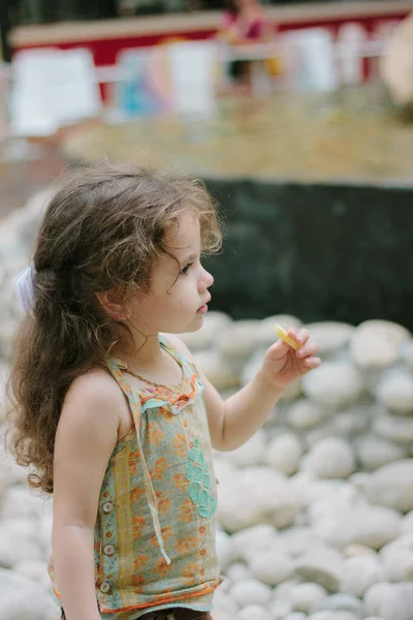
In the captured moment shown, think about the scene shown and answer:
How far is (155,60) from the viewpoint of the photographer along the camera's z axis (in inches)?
203

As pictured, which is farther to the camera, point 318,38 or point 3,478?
point 318,38

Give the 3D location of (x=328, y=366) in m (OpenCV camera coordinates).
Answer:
(0.30, 0.14, 2.23)

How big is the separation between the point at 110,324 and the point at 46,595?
2.04 ft

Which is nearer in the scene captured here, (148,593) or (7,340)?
(148,593)

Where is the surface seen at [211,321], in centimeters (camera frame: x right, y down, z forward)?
(1, 3, 263)

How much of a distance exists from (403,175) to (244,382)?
2.38 feet

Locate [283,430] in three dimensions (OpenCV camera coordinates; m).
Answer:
(0.18, 0.29, 2.18)

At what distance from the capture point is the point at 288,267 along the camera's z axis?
2684 mm

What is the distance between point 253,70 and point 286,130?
4.60ft

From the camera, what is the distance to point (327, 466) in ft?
6.57

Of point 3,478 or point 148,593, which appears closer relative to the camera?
point 148,593

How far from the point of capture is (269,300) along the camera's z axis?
281 cm

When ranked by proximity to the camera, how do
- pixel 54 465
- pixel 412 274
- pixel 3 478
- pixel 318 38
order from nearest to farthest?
pixel 54 465, pixel 3 478, pixel 412 274, pixel 318 38

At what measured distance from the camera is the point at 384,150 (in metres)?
2.98

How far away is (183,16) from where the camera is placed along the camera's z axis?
7469mm

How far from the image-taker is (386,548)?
1.67 meters

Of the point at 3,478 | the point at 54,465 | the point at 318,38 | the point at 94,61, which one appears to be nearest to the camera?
the point at 54,465

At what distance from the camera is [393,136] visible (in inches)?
130

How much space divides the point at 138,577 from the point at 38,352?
0.93ft

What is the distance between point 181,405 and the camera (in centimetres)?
105

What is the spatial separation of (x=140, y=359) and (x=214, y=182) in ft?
5.53

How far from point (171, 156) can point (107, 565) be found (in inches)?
86.5
